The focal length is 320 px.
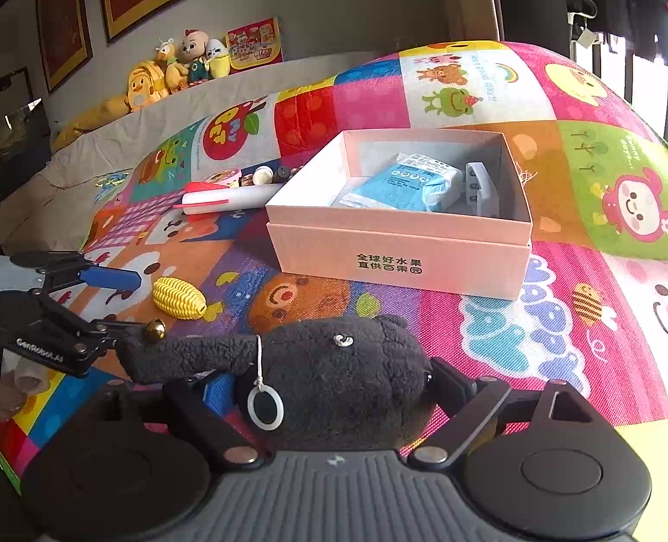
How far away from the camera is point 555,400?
2.68 inches

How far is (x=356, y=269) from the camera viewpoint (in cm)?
25.1

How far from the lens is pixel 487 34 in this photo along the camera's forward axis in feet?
1.725

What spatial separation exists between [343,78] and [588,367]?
471 millimetres

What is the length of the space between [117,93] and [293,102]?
5.413ft

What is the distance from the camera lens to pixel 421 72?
0.385m

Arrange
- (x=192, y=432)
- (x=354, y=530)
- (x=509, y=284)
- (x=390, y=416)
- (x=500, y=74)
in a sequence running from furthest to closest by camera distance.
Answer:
(x=500, y=74) > (x=509, y=284) > (x=390, y=416) > (x=192, y=432) > (x=354, y=530)

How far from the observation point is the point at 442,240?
0.205 meters

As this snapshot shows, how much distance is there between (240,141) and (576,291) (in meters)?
0.510

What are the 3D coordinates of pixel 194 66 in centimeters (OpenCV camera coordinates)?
(-63.6, -94.3, 114.7)

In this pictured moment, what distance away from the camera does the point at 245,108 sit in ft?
1.633

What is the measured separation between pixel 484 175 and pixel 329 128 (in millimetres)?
244

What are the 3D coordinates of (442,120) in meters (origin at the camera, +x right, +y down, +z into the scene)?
(0.141, -0.197, 0.371)

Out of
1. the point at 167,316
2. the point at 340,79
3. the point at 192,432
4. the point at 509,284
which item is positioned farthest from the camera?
the point at 340,79

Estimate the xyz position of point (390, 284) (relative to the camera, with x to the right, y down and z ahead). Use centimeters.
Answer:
(4.4, 1.0, 24.9)

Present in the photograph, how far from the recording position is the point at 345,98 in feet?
1.351

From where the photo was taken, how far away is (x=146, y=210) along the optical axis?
54.9 cm

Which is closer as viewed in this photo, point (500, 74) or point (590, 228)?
point (590, 228)

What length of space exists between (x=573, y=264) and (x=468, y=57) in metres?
0.358

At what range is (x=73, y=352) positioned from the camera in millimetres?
128

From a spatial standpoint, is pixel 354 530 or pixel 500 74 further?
pixel 500 74

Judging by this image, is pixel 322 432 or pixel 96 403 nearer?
pixel 96 403

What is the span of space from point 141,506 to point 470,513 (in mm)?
55
